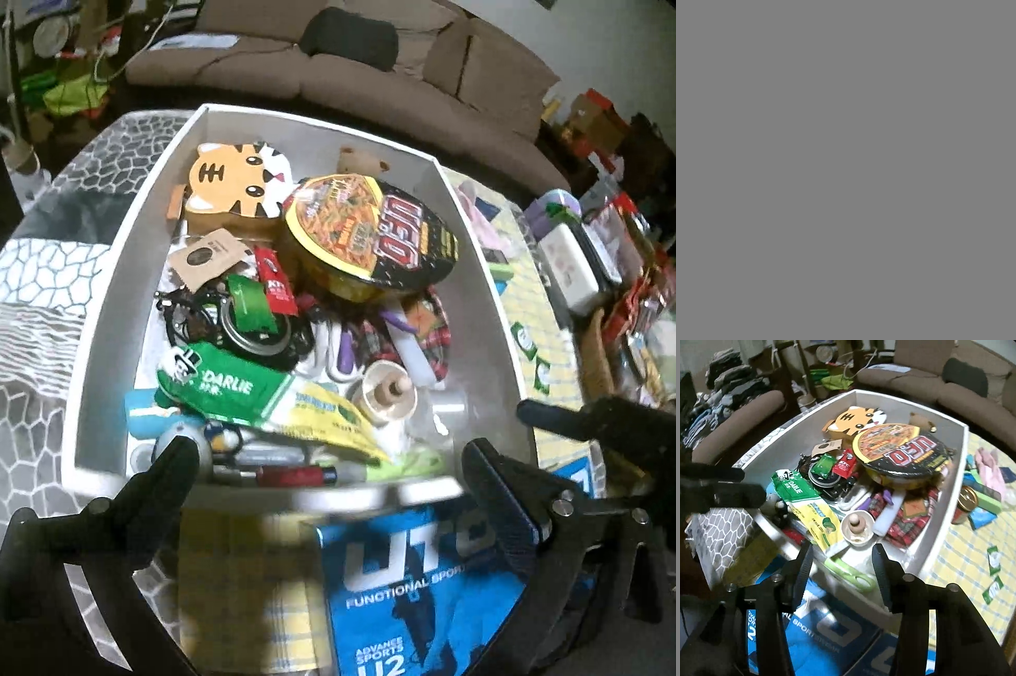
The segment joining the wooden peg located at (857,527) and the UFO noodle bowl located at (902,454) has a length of 5 in.
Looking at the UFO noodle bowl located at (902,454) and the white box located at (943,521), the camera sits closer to the white box.
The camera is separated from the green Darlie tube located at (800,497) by 10 in.
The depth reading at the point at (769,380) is 29 in.
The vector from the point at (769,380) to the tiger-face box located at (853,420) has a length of 38 in.
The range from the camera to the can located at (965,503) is 8 in.
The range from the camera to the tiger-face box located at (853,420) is 13 in.
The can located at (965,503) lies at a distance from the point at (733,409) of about 48 in.
